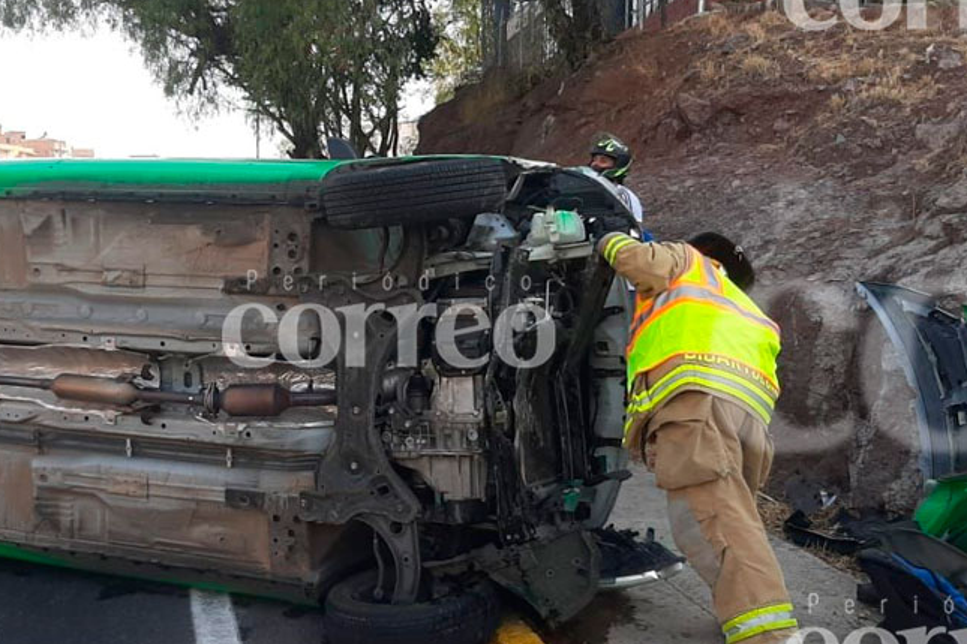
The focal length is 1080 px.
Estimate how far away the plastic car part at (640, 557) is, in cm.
416.4
